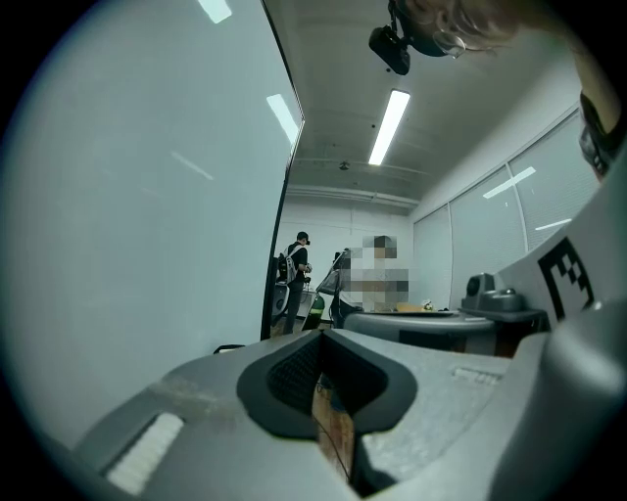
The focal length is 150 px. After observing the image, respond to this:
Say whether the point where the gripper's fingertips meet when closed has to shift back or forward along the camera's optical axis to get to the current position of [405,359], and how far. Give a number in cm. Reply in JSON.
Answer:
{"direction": "back", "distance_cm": 5.5}

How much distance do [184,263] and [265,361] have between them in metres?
0.24

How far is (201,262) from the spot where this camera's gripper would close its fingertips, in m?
0.25

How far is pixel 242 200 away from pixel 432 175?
386.2cm

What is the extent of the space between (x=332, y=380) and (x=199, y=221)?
292mm

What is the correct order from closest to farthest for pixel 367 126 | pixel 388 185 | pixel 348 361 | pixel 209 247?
pixel 348 361, pixel 209 247, pixel 367 126, pixel 388 185

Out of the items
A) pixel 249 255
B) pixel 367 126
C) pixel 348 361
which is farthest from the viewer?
pixel 367 126

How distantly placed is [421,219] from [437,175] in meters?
1.03

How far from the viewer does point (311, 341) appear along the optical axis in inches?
3.44

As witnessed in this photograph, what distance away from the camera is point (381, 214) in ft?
11.55

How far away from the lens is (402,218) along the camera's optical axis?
3.42m

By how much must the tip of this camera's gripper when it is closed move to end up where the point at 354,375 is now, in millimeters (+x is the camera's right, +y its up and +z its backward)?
(14, -16, 42)

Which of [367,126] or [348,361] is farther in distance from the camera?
[367,126]

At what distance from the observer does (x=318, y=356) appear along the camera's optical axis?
0.09m

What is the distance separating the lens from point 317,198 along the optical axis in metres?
3.74

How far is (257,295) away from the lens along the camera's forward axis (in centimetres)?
43.6

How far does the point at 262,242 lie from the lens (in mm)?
437

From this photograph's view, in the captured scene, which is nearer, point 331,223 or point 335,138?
point 335,138

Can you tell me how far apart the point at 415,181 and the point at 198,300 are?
406.1cm

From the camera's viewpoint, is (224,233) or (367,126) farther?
(367,126)

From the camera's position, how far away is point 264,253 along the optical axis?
17.89 inches

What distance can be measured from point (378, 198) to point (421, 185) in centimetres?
109.9

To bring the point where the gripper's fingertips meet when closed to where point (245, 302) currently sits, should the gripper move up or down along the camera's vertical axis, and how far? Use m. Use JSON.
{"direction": "down", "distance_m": 0.086}

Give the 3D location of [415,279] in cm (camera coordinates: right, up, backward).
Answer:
(220.0, -57.2, -286.6)

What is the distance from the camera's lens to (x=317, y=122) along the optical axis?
2153 millimetres

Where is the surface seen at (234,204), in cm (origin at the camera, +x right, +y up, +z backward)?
(-18.2, 10.9, -29.8)

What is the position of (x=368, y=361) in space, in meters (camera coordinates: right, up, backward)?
(0.026, -0.053, -0.060)
